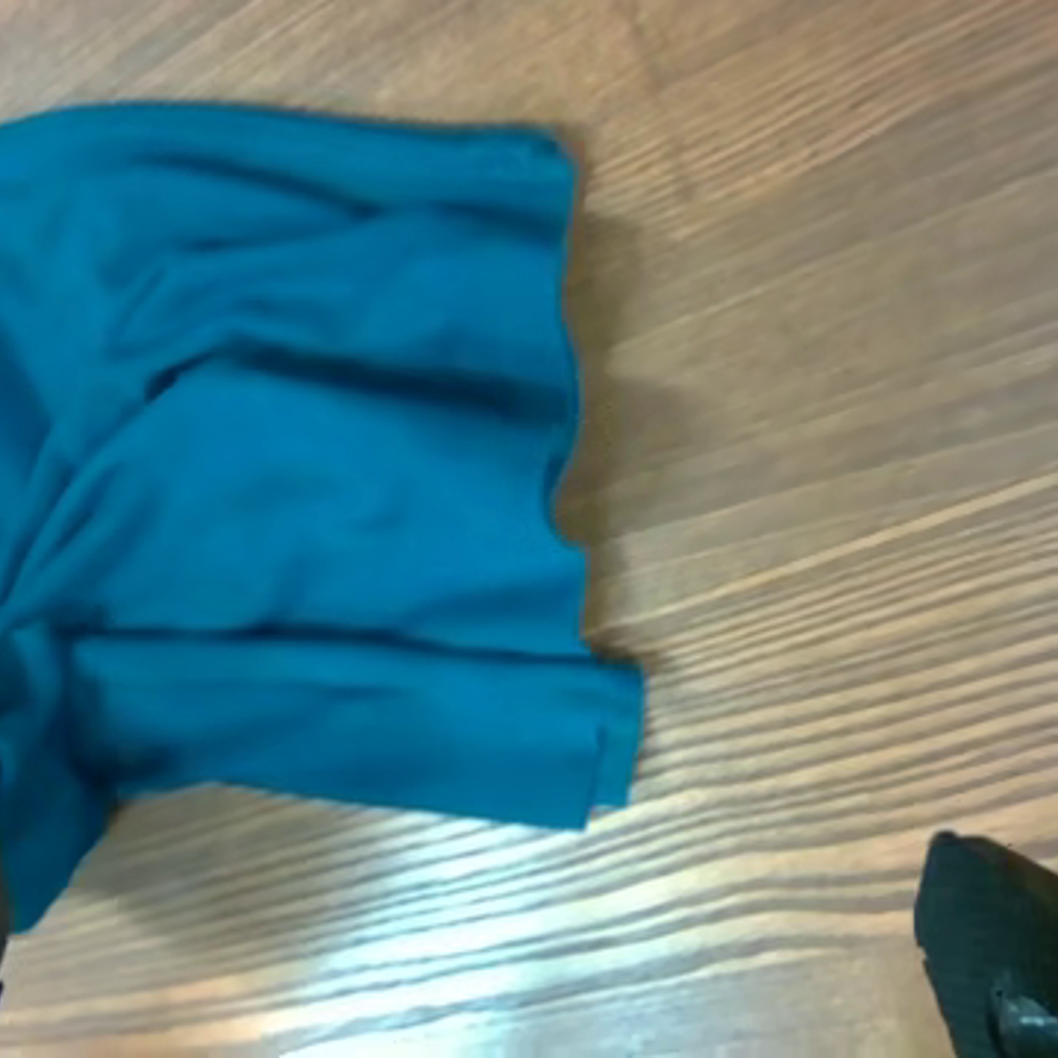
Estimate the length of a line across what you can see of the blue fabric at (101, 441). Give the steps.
True size ≈ 29.0 cm
Opposite edges: (41, 115), (165, 788)
Apparent size = √((165 - 41)² + (788 - 115)²) = 684 px
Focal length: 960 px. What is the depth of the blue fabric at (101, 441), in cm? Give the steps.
Distance = focal length × true size / apparent size = 960 × 29.0 / 684 = 40.7 cm
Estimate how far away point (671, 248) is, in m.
0.327
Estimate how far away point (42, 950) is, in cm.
50.1
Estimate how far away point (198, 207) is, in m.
0.363
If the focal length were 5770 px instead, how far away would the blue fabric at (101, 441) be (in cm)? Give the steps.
Distance = focal length × true size / apparent size = 5770 × 29.0 / 684 = 244.6 cm
